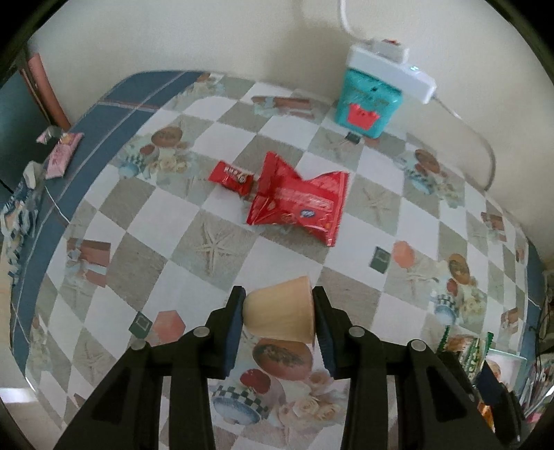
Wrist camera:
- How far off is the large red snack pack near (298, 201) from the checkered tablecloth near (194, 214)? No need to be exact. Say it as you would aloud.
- Ten centimetres
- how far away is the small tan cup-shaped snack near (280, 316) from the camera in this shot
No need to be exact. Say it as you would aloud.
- Ten centimetres
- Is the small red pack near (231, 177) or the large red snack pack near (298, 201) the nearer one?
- The large red snack pack
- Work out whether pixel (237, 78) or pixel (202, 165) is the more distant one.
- Pixel (237, 78)
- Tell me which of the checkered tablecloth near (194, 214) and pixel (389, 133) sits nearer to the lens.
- The checkered tablecloth near (194, 214)
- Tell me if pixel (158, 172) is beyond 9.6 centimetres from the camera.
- Yes
